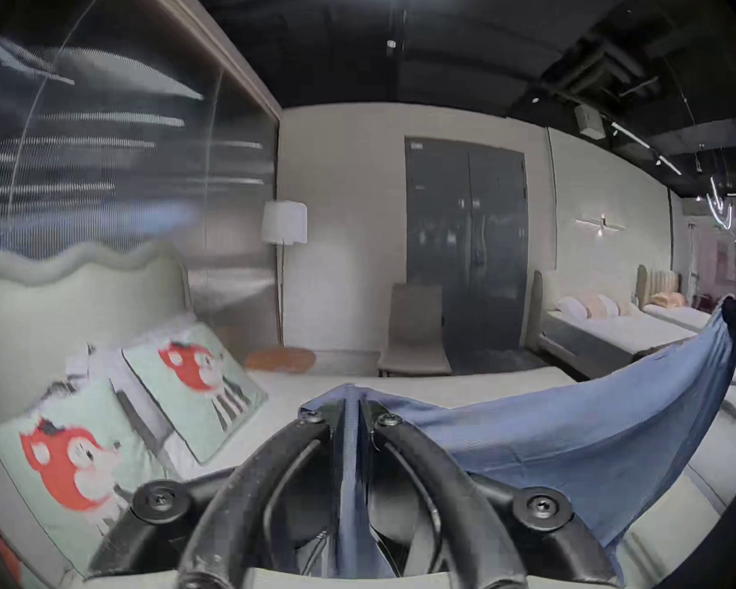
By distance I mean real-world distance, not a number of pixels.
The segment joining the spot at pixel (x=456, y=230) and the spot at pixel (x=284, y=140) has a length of 2.11 m.
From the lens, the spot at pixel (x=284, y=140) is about 2.35 m away.
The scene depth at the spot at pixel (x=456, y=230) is 2.51 m.
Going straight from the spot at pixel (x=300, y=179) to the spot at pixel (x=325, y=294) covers 1.25 m.
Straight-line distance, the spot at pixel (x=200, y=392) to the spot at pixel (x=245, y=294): 1.41 m.
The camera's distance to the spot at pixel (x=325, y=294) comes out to 2.57 m.
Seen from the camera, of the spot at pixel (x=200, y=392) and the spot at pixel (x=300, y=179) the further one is the spot at pixel (x=300, y=179).
